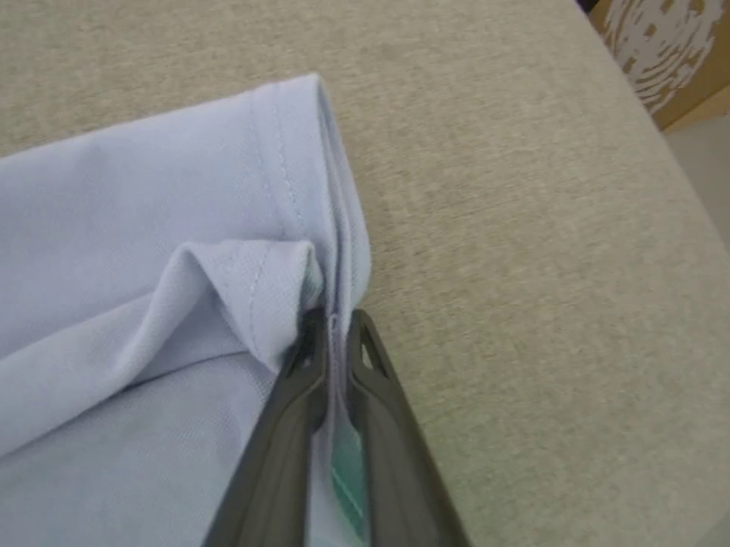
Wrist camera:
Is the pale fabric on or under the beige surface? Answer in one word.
On
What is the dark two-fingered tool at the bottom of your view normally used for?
It is normally used for gripping and holding objects.
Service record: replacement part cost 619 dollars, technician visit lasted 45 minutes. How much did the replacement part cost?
The replacement part cost 619 dollars.
Is the cardboard box at <689, 45> nearer to the camera than the spot at <467, 39>, or the other way round? Reply in plain English.
In the comparison between the spot at <467, 39> and the cardboard box at <689, 45>, the closer to the camera is the spot at <467, 39>.
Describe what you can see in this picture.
Dark gripper fingers are pinching the edge of a folded pale bluish cloth that lies on a speckled beige surface, with part of a brown, white-patterned object in the top right corner.
